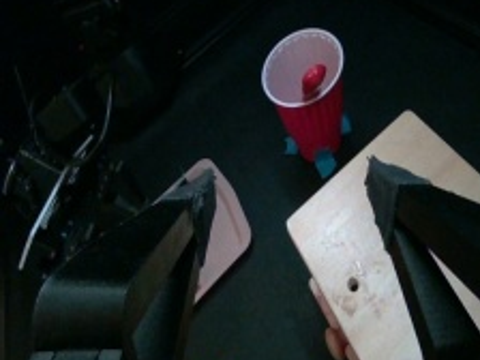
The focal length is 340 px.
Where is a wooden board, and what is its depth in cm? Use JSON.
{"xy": [335, 234], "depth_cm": 28.3}
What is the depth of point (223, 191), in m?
0.476
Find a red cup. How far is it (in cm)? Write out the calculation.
Pixel: (313, 121)
Endpoints: (268, 94), (341, 94)
Apparent size = 341 - 268 = 73 px
Physical size ~ 8.9 cm
Depth = focal length * physical size / apparent size = 340 * 8.9 / 73 = 41.5 cm
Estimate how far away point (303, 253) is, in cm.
28.3
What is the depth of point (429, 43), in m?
0.511
